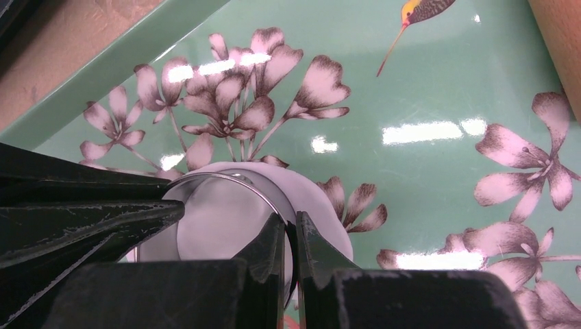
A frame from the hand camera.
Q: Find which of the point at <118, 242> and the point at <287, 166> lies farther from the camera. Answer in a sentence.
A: Measured from the camera, the farther of the point at <118, 242> and the point at <287, 166> is the point at <287, 166>.
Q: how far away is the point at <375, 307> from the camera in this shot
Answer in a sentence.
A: Relative to the camera, the point at <375, 307> sits at a depth of 3.1 cm.
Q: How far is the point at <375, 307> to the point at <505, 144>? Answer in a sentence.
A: The direct distance between the point at <375, 307> and the point at <505, 144> works out to 14.8 cm.
